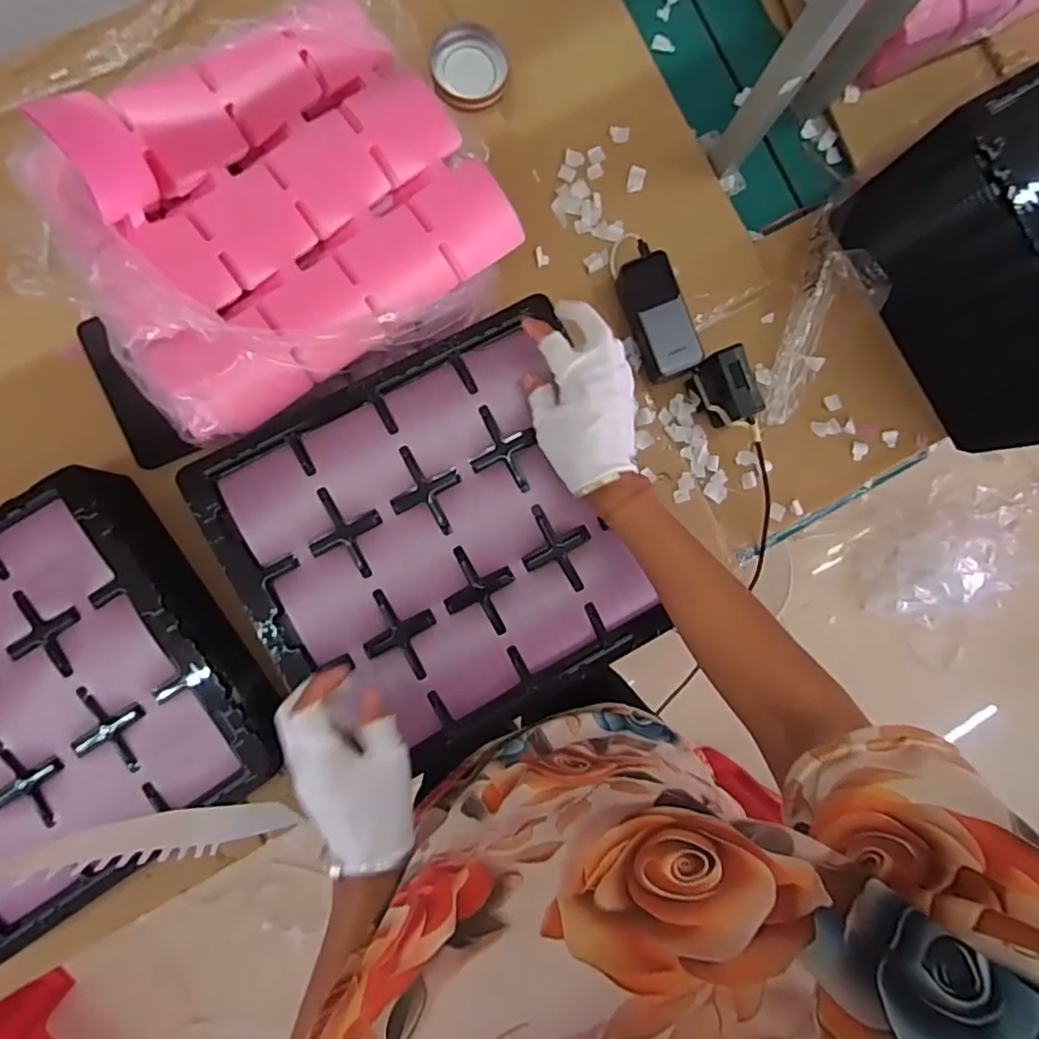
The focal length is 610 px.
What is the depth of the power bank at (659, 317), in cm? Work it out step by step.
Edge pixels: (635, 258), (680, 376)
True size ~ 14.0 cm
Size in pixels = sqrt((680 - 635)**2 + (376 - 258)**2) = 126 px
Depth = focal length * true size / size in pixels = 610 * 14.0 / 126 = 67.8 cm
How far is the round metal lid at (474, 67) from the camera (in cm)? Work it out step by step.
Edge pixels: (469, 23), (469, 112)
True size ~ 10.0 cm
Size in pixels = 112 - 23 = 89 px
Depth = focal length * true size / size in pixels = 610 * 10.0 / 89 = 68.5 cm
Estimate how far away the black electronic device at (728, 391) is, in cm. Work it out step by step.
Edge pixels: (724, 348), (753, 424)
True size ~ 9.0 cm
Size in pixels = sqrt((753 - 724)**2 + (424 - 348)**2) = 81 px
Depth = focal length * true size / size in pixels = 610 * 9.0 / 81 = 67.8 cm
